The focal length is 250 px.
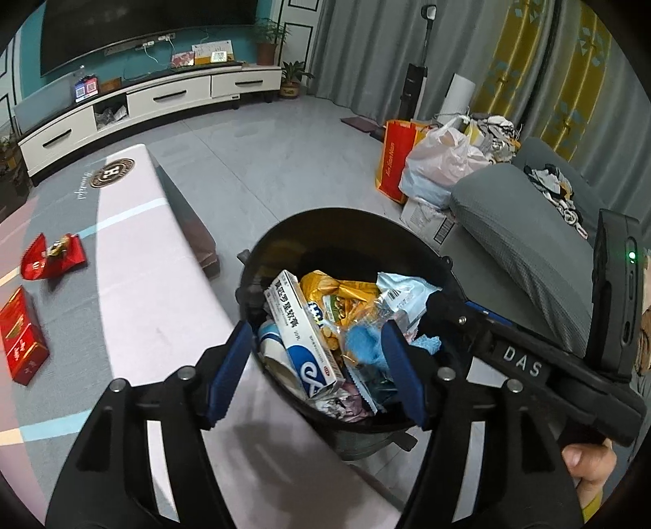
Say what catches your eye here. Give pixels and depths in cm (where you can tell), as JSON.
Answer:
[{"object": "red box", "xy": [22, 339]}, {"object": "grey sofa", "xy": [524, 244], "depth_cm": 41.0}, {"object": "black round bin", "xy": [346, 213], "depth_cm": 27.0}, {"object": "white TV cabinet", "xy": [162, 98], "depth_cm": 115.2}, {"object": "red wrapper", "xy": [51, 258]}]

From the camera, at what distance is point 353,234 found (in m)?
0.288

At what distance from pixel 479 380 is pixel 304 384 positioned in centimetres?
67.8

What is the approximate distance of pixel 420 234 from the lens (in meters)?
0.939

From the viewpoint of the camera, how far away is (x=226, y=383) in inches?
3.05

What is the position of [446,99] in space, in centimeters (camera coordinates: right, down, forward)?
(81.9, -101.6, 116.2)

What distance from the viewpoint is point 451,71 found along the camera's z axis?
3.760ft

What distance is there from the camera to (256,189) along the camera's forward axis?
977 millimetres

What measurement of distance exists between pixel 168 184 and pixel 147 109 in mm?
1358

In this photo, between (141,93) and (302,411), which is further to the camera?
(141,93)

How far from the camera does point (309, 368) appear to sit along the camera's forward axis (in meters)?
0.210

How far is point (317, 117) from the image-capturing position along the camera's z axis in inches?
66.87

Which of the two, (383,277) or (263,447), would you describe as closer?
(263,447)

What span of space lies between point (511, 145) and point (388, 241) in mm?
1078

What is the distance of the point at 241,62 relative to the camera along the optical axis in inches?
54.86

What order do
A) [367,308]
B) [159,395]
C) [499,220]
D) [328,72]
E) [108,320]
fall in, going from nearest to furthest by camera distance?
[159,395] < [108,320] < [367,308] < [499,220] < [328,72]

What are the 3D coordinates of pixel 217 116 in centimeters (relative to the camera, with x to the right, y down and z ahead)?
(-70.0, -104.1, 147.6)

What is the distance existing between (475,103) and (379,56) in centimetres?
89.6
